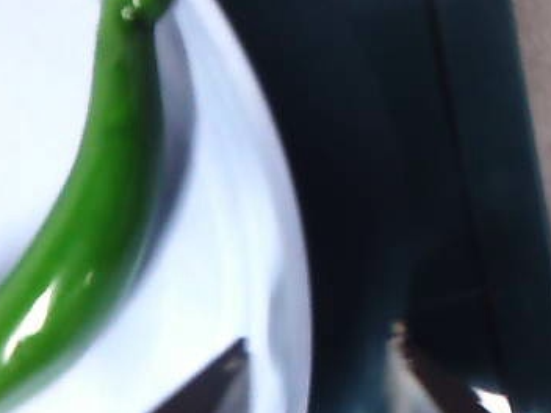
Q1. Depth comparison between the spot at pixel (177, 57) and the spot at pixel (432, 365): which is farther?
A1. the spot at pixel (177, 57)

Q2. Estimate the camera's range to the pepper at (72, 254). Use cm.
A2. 14.2 cm

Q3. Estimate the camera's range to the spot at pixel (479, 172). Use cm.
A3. 12.8 cm

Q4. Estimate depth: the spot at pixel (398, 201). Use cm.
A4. 13.8 cm

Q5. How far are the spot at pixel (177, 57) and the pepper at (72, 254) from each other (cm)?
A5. 4.4 cm

